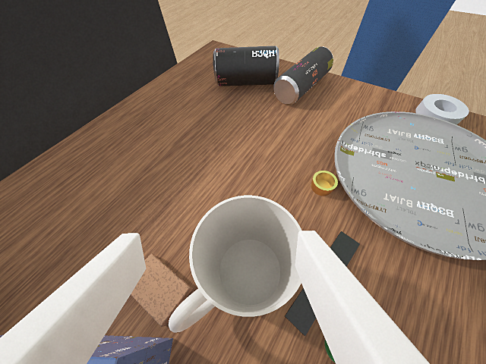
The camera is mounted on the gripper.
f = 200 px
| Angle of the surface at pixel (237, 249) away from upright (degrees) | 90 |
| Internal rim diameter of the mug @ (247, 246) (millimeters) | 78 |
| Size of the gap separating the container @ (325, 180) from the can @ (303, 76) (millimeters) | 154 |
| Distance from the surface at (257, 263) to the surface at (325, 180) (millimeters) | 150 |
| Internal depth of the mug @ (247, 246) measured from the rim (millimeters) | 98 |
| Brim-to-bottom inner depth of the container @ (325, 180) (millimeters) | 15 |
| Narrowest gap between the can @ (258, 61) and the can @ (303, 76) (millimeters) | 10 |
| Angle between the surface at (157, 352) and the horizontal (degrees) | 90 |
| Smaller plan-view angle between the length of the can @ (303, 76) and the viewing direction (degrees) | 44 |
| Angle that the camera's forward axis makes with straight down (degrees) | 33 |
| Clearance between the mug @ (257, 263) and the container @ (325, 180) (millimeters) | 95 |
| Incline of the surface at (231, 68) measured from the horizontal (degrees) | 66 |
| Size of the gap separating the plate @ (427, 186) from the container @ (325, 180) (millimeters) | 4 |
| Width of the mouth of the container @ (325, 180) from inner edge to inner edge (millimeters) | 25 |
